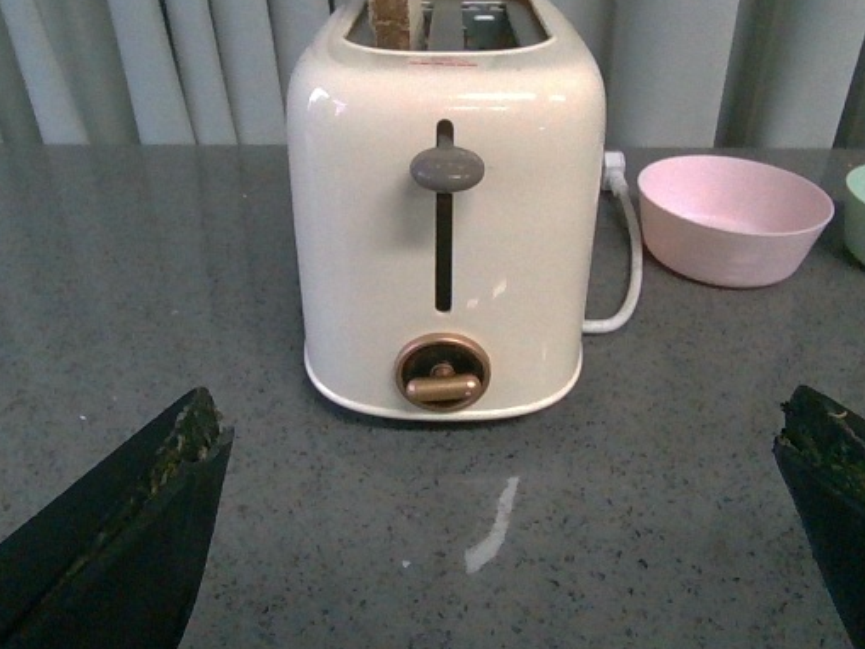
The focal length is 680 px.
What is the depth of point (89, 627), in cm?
6.7
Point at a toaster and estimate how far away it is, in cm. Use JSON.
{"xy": [447, 158], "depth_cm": 22.1}
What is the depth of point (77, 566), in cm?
6.5
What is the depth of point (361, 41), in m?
0.29
